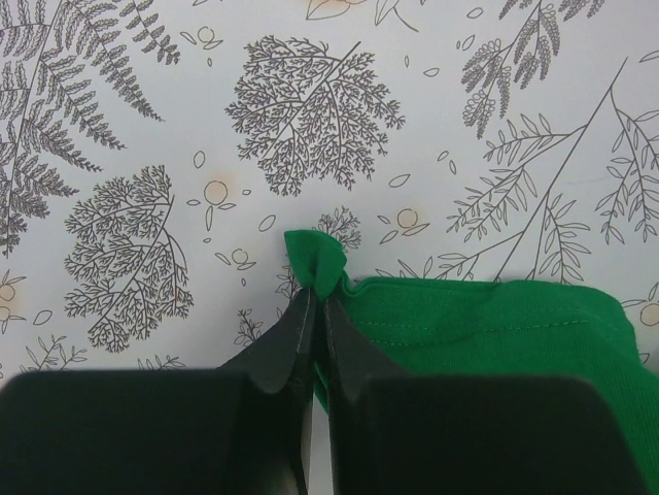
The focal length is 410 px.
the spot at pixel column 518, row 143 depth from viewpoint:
14.4 cm
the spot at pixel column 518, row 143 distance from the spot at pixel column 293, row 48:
8.8 cm
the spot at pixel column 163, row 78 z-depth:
14.9 cm
